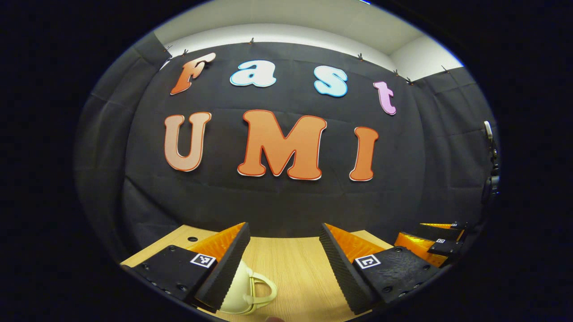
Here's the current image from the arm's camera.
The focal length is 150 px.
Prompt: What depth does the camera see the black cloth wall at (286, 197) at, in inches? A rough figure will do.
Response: Maybe 26 inches.

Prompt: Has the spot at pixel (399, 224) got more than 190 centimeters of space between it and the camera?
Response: no

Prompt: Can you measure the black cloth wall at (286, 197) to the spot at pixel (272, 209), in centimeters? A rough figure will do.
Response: It comes to 10 centimeters.

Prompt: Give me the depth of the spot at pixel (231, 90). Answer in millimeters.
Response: The camera is 575 millimeters from the spot at pixel (231, 90).

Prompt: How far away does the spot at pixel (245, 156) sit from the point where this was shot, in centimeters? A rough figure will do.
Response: The spot at pixel (245, 156) sits about 61 centimeters away.

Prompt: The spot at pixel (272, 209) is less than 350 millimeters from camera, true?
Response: no

